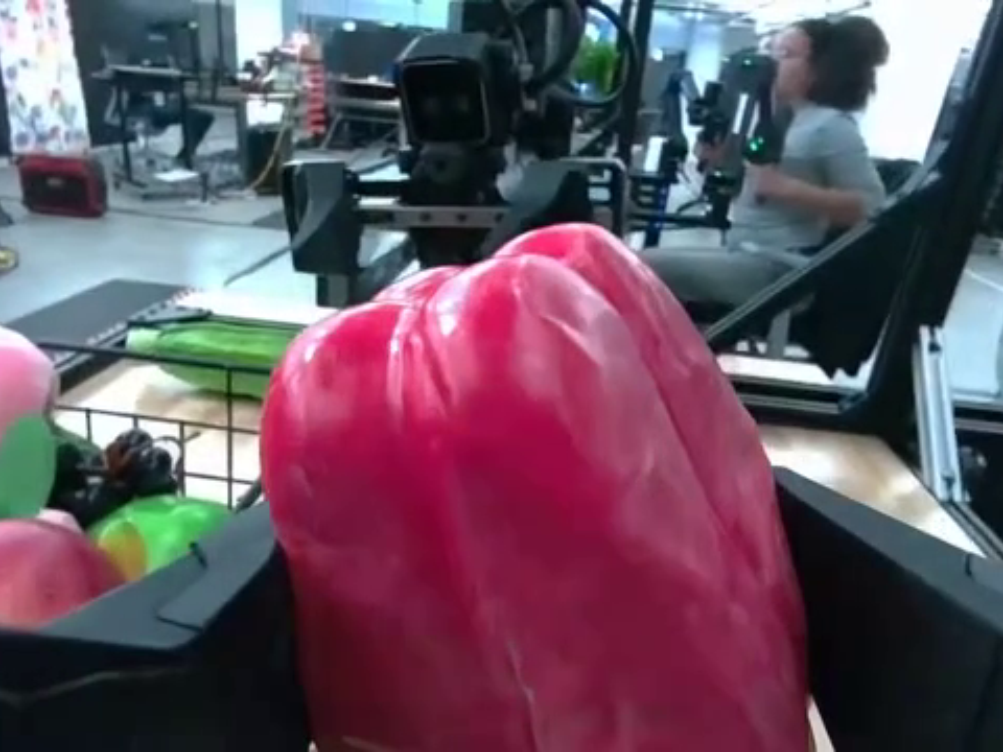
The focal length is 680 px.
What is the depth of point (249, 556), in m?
0.072
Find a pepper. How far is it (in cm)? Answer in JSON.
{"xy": [327, 565], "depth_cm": 7.6}
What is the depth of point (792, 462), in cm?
58.5
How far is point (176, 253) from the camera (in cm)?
373.1
